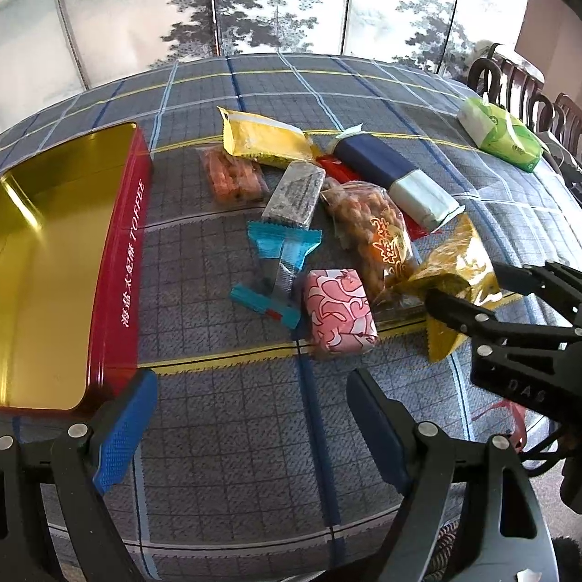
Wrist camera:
**Based on this photo, what's the distance between the teal wrapper at x=282, y=250 and the orange snack pack at x=233, y=180?
A) 8cm
B) 4cm**
A

**For the orange snack pack at x=233, y=180 and the grey bar at x=296, y=197, whose distance to the camera is larger?
A) the grey bar
B) the orange snack pack**
B

**the pink packet at x=340, y=312 broader than 1cm
A) Yes
B) No**
A

**Checking: how far is the checked cloth at x=236, y=444 from my camera right now?
A) 6cm
B) 13cm**
B

